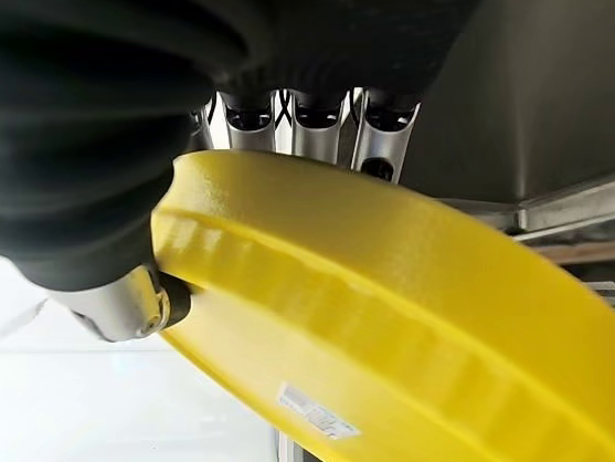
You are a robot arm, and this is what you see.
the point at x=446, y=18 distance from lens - 6.4 centimetres
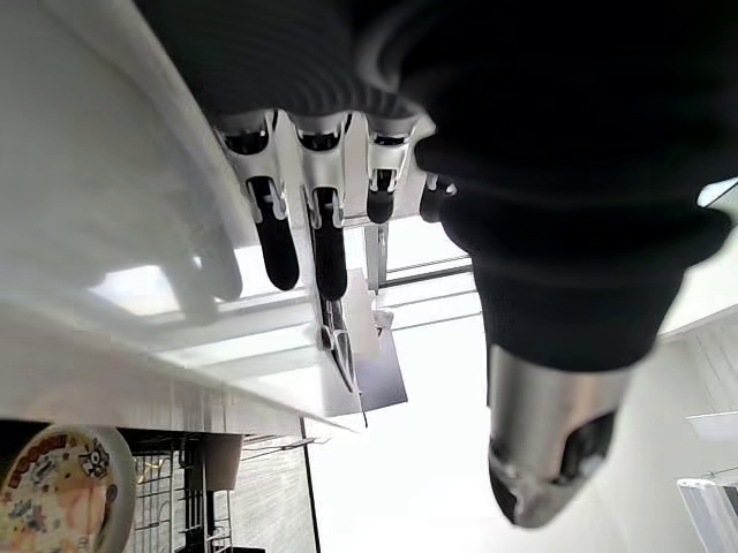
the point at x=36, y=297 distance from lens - 6.2 centimetres
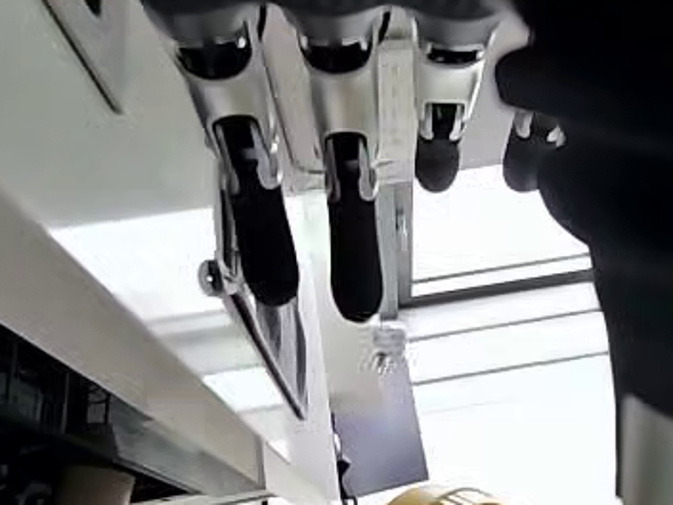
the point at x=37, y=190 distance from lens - 17.3 centimetres
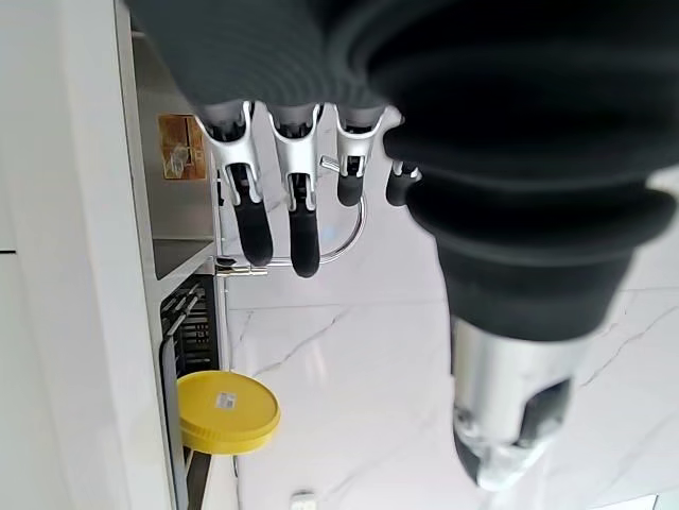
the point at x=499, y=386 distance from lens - 7.2 centimetres
